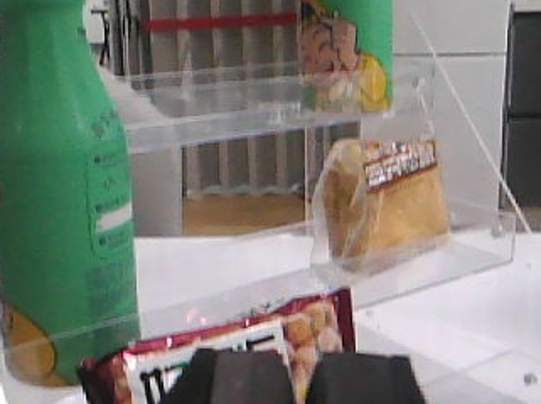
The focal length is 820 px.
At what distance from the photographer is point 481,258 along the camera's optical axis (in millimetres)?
535

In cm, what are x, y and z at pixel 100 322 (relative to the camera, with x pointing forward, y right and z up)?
(38.7, -7.9, -5.6)

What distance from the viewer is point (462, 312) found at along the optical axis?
0.723 metres

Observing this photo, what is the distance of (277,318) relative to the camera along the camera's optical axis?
0.397m

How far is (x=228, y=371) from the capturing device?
0.352 feet

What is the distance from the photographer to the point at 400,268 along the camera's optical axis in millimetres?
498

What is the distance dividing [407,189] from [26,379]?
0.247 m

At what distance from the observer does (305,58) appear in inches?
22.20

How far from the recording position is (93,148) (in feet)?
1.214

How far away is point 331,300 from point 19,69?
0.607 ft

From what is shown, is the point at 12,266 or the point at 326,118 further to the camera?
the point at 326,118

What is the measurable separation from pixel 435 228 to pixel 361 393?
0.435 m

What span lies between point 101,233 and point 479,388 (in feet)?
1.080

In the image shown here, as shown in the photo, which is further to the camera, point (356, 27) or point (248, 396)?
point (356, 27)

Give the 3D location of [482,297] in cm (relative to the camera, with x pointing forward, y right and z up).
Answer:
(75.5, 19.6, -8.8)

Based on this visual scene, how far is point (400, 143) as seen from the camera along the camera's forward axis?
0.499 meters

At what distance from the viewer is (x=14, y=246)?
0.377 metres

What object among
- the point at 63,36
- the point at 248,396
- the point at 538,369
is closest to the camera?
the point at 248,396

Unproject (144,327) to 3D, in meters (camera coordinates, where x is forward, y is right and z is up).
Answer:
(0.395, -0.060, -0.060)

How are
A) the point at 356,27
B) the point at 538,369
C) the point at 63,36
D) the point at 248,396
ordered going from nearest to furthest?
1. the point at 248,396
2. the point at 63,36
3. the point at 356,27
4. the point at 538,369

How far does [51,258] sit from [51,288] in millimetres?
14

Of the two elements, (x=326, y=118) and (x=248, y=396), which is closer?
(x=248, y=396)

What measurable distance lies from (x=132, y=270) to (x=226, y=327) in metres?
0.056
